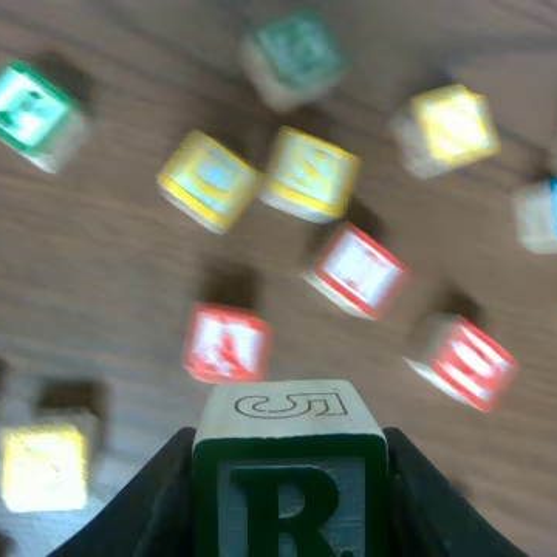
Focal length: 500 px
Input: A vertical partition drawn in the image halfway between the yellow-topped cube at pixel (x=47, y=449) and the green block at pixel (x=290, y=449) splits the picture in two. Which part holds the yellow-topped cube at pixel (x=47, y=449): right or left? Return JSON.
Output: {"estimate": "left"}
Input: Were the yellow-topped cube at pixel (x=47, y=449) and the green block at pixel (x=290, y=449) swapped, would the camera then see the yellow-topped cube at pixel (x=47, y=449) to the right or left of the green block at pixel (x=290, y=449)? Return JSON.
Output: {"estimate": "right"}
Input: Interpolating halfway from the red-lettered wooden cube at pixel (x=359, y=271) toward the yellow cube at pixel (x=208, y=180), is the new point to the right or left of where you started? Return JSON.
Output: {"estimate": "left"}
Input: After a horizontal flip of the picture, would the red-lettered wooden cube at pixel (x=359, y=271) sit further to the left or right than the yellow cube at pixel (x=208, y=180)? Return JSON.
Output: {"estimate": "left"}
